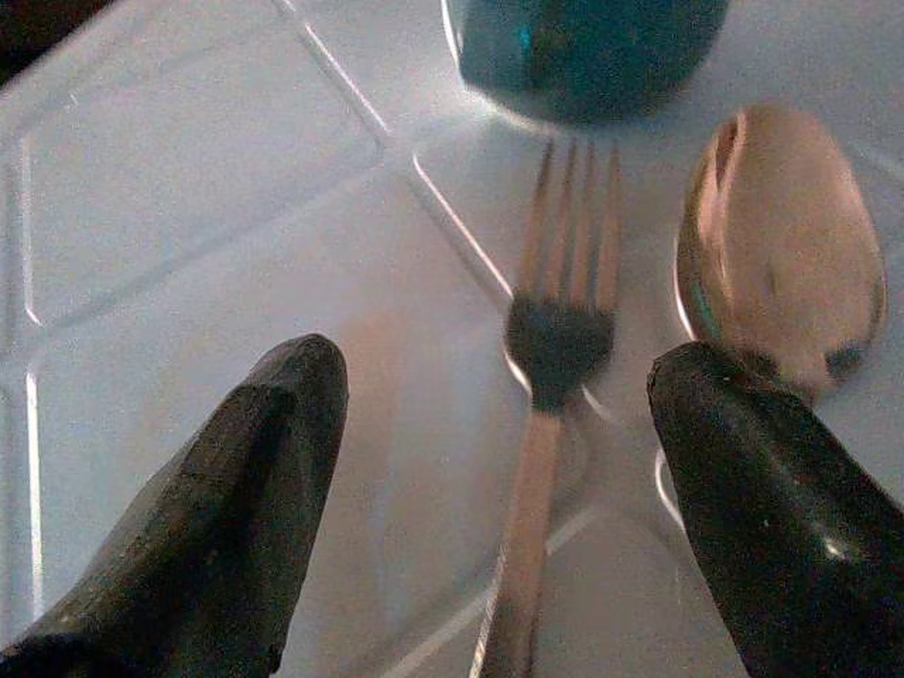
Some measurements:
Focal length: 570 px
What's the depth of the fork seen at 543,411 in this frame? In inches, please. Approx. 4.2 inches.
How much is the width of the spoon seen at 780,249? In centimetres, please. Approx. 4.1 centimetres.
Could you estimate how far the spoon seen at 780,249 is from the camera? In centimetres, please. Approx. 10.6 centimetres.
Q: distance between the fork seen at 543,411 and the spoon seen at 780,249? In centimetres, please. Approx. 5.4 centimetres.
